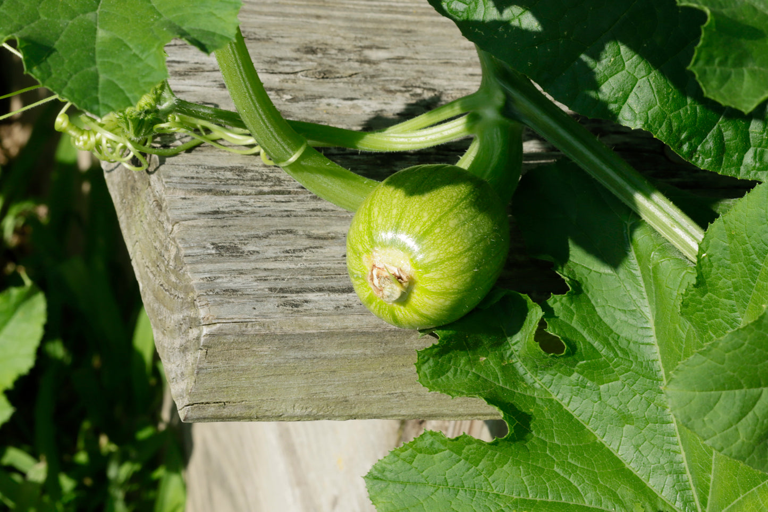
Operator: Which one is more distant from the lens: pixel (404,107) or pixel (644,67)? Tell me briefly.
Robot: Pixel (404,107) is the farther one.
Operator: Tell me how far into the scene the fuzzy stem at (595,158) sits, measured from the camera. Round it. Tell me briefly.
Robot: Its depth is about 17 in.
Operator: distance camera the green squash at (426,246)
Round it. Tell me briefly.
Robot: It's about 15 in away.
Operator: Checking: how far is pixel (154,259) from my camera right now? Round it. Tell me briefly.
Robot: I'd say 17 in.
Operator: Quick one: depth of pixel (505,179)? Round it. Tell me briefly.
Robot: Close to 17 in.
